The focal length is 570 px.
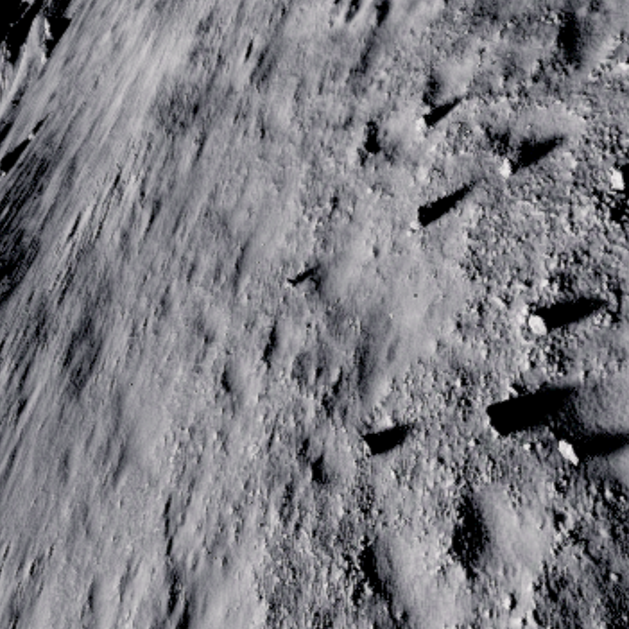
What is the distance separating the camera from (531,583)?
13.9 feet

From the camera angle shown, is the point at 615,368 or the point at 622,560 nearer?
the point at 622,560

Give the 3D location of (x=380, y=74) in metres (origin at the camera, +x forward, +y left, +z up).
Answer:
(9.23, -1.00, 3.74)

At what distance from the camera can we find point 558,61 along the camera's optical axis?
647 centimetres

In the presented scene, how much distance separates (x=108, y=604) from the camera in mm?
8335

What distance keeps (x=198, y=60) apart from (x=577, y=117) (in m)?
15.5

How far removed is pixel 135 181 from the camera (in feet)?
59.0

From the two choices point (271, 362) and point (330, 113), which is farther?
point (330, 113)

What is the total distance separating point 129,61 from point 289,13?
68.0ft

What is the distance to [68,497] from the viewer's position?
36.6ft

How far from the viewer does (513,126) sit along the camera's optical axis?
654cm

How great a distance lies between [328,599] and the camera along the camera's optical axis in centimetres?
548

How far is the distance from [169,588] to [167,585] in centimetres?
8

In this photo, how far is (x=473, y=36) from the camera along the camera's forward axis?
7.81 m

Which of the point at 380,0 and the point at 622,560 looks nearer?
the point at 622,560

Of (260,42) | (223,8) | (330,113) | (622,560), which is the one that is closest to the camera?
(622,560)

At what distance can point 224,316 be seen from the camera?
379 inches

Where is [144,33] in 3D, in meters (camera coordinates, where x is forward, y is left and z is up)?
(31.58, 9.41, 15.31)

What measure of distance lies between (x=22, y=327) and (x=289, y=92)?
46.8 feet

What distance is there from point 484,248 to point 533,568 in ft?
10.3

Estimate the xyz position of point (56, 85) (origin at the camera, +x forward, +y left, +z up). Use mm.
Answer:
(73525, 33461, 29419)

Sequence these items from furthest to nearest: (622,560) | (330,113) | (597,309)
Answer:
(330,113), (597,309), (622,560)

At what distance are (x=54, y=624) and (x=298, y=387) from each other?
20.8 feet
